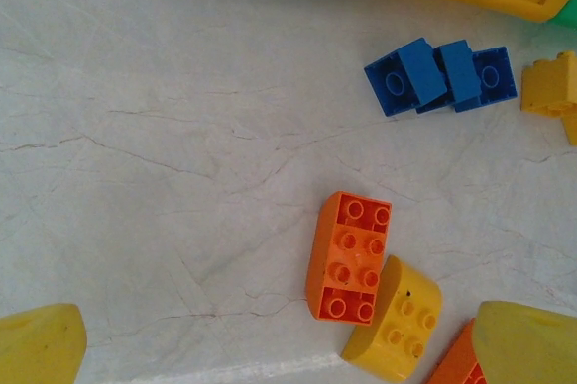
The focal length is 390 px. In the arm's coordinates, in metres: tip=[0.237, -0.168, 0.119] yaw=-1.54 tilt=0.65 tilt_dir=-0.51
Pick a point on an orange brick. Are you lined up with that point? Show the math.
Orange brick: pixel (350, 256)
Spot straight below the gripper: (199, 267)
Offset right in the picture: about 0.071 m
Offset up in the picture: about 0.004 m
Picture right, in the arm's axes = (cos(yaw), sin(yaw)) = (cos(-1.54), sin(-1.54)) = (0.031, -1.000)
Picture up, in the arm's axes = (-sin(yaw), cos(yaw)) = (1.000, 0.031)
Move = offset right * picture right + offset up * picture up = 0.071 * (0.031, -1.000) + 0.004 * (1.000, 0.031) = (0.006, -0.071) m
Target = tip + move = (0.237, -0.168) + (0.006, -0.071) = (0.243, -0.239) m
Length of the move = sqrt(0.006^2 + (-0.071)^2) = 0.071 m
Lined up (within 0.02 m)? 0.071 >= 0.02, so no
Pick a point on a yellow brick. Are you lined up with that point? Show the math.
Yellow brick: pixel (395, 318)
Spot straight below the gripper: (199, 267)
Offset right in the picture: about 0.097 m
Offset up in the picture: about -0.029 m
Picture right, in the arm's axes = (cos(yaw), sin(yaw)) = (cos(-1.54), sin(-1.54)) = (0.031, -1.000)
Picture up, in the arm's axes = (-sin(yaw), cos(yaw)) = (1.000, 0.031)
Move = offset right * picture right + offset up * picture up = 0.097 * (0.031, -1.000) + (-0.029) * (1.000, 0.031) = (-0.026, -0.098) m
Target = tip + move = (0.237, -0.168) + (-0.026, -0.098) = (0.211, -0.266) m
Length of the move = sqrt((-0.026)^2 + (-0.098)^2) = 0.101 m
Lined up (within 0.02 m)? 0.101 >= 0.02, so no
